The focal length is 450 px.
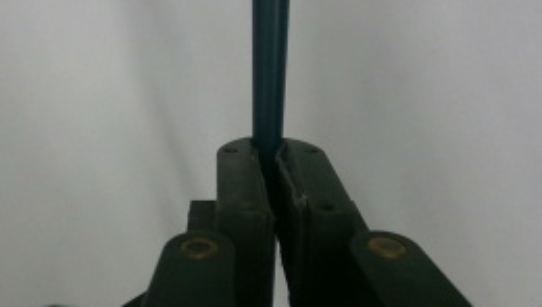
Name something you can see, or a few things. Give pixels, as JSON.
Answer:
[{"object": "slim teal-dark stem", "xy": [272, 26]}]

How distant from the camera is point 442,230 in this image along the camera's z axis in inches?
6.39

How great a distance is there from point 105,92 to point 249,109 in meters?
0.049

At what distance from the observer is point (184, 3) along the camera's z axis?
0.153 m

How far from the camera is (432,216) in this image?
0.162 meters

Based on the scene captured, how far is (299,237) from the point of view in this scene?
0.076 m

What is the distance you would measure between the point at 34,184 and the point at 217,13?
0.085 metres

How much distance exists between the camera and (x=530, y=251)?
166 millimetres

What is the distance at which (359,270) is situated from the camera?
6.7 centimetres

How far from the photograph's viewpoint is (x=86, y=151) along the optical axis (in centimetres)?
14.7

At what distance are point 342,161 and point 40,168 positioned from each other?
0.336 feet

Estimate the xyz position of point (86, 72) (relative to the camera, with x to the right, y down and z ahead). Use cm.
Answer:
(-6.2, -2.8, 14.8)

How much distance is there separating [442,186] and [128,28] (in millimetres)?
121

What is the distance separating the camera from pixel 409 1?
6.40 inches

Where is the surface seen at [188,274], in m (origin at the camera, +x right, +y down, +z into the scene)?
(-0.011, 0.017, 0.062)
